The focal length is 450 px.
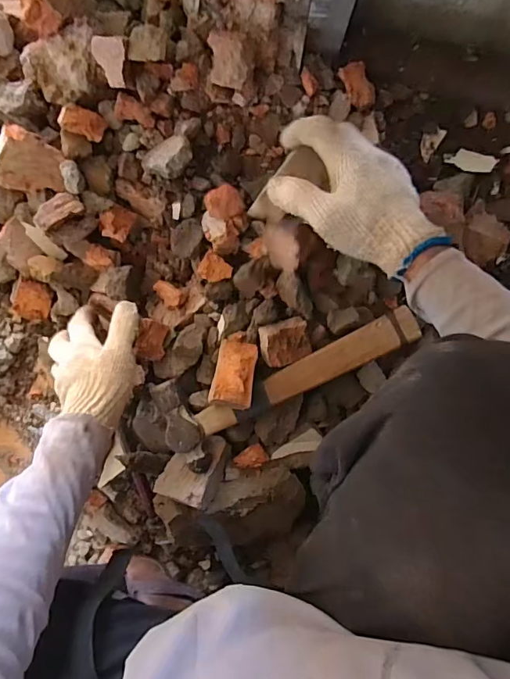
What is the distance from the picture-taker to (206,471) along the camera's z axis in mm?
509

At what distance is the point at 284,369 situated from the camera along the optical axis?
497mm

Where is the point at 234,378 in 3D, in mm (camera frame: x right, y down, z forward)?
(-21, 41, 457)

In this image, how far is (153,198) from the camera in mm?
517

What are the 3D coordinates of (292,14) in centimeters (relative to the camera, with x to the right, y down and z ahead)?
(3.6, -30.2, 44.1)

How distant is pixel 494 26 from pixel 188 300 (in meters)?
0.413

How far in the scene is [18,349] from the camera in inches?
23.01

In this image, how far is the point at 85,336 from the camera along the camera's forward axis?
1.596 ft

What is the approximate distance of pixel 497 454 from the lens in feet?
0.690

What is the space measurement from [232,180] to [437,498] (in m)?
0.395

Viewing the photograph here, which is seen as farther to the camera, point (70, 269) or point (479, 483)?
point (70, 269)

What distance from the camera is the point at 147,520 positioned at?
0.608 metres

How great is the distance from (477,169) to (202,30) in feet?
1.119

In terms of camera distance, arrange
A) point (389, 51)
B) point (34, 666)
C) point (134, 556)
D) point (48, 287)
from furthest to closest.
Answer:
point (134, 556), point (48, 287), point (389, 51), point (34, 666)

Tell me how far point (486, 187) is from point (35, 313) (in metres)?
0.573

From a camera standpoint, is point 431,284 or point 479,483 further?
point 431,284

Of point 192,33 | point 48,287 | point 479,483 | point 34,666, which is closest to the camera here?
point 479,483

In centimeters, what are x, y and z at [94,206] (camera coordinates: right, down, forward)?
(-17.3, -14.1, 50.0)

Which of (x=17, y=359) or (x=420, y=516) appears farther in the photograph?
(x=17, y=359)

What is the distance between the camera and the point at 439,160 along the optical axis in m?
0.554

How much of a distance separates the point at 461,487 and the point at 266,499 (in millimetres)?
342

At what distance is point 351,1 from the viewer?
1.380 ft

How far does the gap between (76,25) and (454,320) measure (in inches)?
17.00
